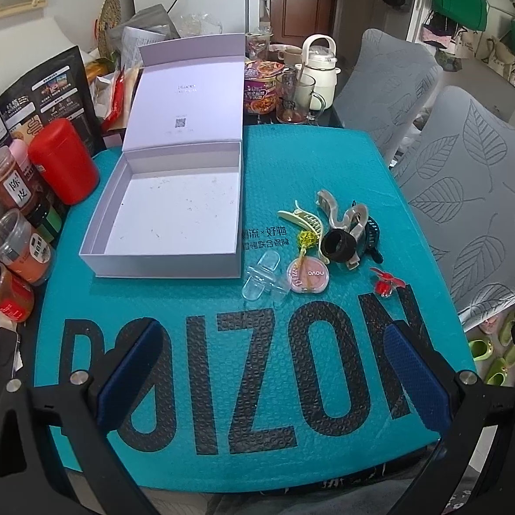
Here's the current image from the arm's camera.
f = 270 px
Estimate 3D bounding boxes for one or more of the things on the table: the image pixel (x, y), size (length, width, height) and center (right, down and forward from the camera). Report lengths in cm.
- small red clip: [386, 283], [4.7, 2.9, 2.3], [17.2, 3.7, 32.8] cm

